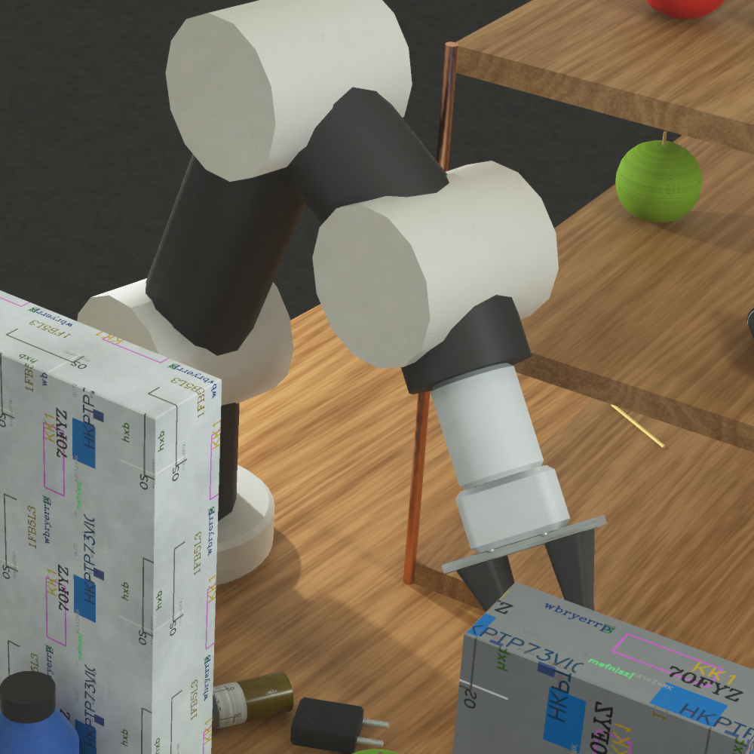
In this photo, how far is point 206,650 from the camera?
3.998 feet

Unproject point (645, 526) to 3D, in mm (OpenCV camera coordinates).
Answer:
(192, 107, 1576)

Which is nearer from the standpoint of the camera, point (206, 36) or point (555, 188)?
point (206, 36)

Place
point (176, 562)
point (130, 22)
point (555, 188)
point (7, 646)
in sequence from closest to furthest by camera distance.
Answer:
point (176, 562)
point (7, 646)
point (555, 188)
point (130, 22)

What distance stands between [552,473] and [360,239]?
17.8 centimetres

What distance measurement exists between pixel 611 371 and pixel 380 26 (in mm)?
263

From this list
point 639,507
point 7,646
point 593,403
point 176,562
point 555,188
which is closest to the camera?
point 176,562

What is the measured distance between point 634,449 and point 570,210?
8.255 feet

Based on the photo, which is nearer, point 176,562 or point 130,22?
point 176,562

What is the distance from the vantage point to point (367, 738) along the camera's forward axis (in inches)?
53.42

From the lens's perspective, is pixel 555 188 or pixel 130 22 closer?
pixel 555 188

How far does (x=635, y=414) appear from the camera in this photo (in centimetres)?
171.8

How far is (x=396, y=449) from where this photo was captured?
66.31 inches

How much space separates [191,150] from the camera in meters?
1.316

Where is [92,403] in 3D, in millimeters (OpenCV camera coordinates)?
(-146, 14, 1125)

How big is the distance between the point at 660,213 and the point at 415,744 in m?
0.429

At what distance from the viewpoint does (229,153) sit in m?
1.290

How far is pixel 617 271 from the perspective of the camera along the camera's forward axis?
1507 millimetres

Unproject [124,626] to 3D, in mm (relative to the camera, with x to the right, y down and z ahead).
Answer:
(-135, 134, 1177)

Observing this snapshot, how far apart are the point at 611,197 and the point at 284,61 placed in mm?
429

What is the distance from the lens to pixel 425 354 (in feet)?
4.197

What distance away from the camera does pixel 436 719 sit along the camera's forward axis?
1.394 meters

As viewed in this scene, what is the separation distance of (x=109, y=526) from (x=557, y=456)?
1.878 feet
